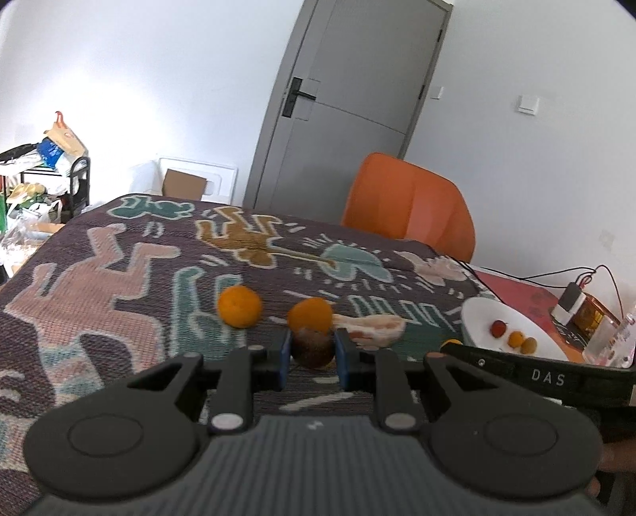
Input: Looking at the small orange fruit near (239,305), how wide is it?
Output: ~38 mm
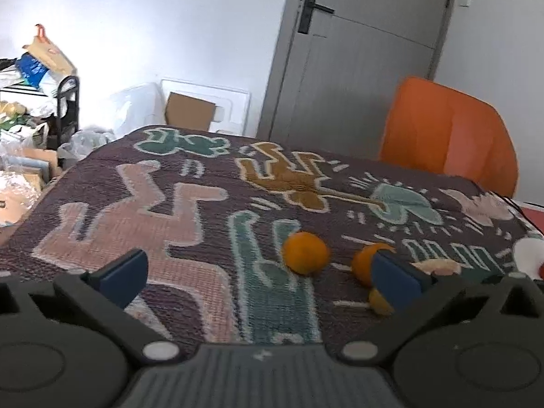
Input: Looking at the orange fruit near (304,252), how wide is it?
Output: ~35 mm
